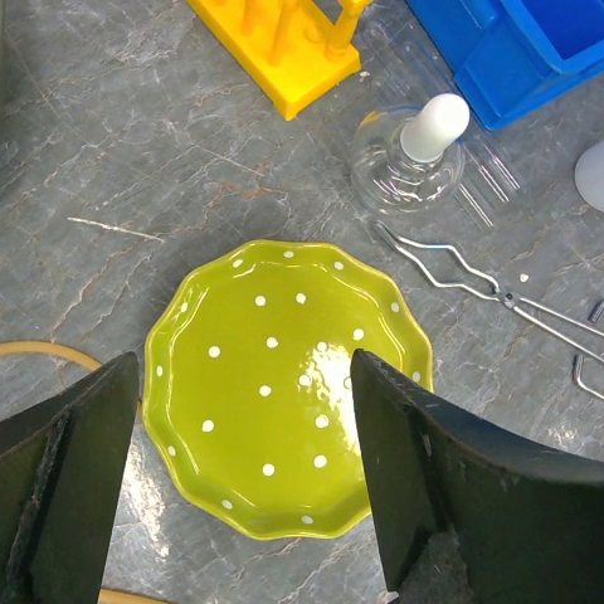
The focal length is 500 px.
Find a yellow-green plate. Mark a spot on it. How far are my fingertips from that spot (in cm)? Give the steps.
Where the fingertips would meet: at (244, 365), depth ≈ 14.9 cm
Yellow-green plate: at (274, 483), depth ≈ 32.2 cm
Ahead = object depth - fingertip depth = 32.2 - 14.9 = 17.3 cm
Right of the fingertips ≈ 1.8 cm
Down from the fingertips ≈ 9.9 cm
Distance = √(ahead² + right² + down²) = √(17.3² + 1.8² + 9.9²) = 20.0 cm
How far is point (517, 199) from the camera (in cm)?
38.8
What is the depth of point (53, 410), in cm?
9.8
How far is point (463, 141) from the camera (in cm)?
39.1
